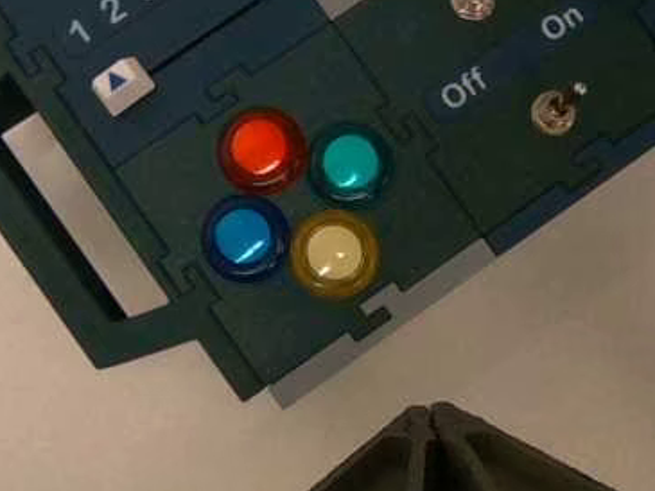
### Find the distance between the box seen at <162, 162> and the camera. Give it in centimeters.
29.6

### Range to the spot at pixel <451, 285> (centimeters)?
29.1

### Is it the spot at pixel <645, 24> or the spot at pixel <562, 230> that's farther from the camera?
spot at pixel <562, 230>

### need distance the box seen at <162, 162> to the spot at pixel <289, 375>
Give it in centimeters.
9.2

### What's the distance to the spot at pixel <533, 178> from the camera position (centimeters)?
29.4

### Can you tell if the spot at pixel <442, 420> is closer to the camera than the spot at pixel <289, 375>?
yep

